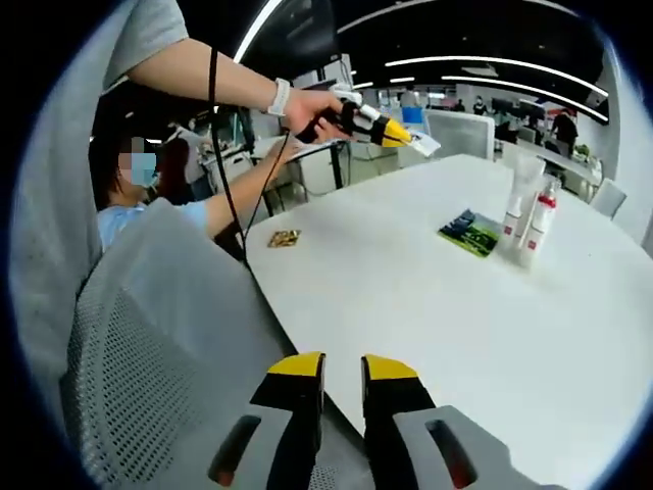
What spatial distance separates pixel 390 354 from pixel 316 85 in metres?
0.884

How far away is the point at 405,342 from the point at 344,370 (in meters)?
0.078

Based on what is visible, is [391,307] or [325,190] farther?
[325,190]

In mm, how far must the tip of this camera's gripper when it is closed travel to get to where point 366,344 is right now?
124

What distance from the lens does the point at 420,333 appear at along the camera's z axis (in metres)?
0.238

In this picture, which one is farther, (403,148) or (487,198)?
(403,148)

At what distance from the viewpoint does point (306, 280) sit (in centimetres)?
34.3

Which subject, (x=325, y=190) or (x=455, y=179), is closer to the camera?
(x=455, y=179)

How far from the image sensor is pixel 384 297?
294mm

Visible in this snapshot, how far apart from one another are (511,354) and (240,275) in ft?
1.367

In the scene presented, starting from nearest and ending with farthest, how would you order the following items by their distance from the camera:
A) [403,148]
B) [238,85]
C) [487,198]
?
[238,85]
[487,198]
[403,148]

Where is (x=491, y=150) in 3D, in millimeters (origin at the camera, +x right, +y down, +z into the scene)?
(844, -593, 883)

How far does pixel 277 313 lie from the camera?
294mm

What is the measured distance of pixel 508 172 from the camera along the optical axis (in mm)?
695

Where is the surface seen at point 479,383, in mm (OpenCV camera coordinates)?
(151, 138, 169)

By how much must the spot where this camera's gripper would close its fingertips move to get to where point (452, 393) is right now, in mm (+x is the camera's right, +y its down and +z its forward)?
(106, 88, 42)

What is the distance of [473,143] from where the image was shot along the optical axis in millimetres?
929

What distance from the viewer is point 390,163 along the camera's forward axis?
3280 millimetres

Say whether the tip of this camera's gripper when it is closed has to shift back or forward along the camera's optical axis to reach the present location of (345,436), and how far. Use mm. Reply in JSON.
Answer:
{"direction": "forward", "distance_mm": 28}

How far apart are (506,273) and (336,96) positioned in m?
0.417

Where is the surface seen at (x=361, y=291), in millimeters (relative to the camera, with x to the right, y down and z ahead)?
(31, 51, 308)

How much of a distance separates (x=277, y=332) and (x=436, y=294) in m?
0.239

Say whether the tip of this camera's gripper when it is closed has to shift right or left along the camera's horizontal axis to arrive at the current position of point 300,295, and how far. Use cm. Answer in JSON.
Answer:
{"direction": "left", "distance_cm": 7.1}

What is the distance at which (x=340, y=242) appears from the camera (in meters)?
0.414

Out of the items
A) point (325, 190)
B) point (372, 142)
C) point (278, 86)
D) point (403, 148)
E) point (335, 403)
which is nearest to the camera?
point (335, 403)

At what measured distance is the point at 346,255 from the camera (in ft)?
1.241

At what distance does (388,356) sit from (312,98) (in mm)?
388
